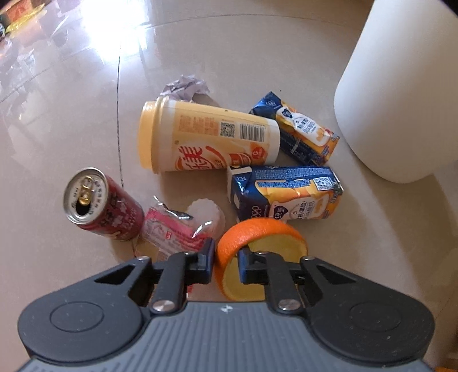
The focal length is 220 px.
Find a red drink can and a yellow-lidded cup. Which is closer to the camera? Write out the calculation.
Red drink can: pixel (97, 204), depth ≈ 14.4 cm
Yellow-lidded cup: pixel (180, 136), depth ≈ 18.4 cm
Compare the depths: 14.4 < 18.4
Closer: red drink can
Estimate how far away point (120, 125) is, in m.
0.265
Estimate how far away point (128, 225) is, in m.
0.183
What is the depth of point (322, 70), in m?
0.335
